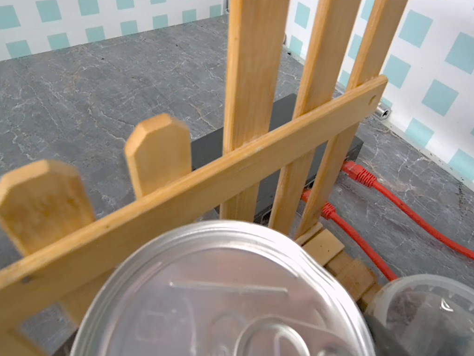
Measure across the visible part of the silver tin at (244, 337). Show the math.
True span ≈ 7.6 cm
Edges: (75, 339), (371, 337)
Span in the image = √((371 - 75)² + (339 - 337)²) = 296 px
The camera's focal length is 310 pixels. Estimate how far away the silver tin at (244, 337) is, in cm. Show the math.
Distance from the camera = focal length · true span / span in the image = 310 · 7.6 / 296 = 8.0 cm
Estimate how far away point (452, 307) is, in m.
0.154
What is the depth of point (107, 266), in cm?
11.0
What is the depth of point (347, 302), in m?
0.089
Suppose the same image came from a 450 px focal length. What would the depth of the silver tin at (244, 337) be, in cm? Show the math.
Distance from the camera = focal length · true span / span in the image = 450 · 7.6 / 296 = 11.6 cm
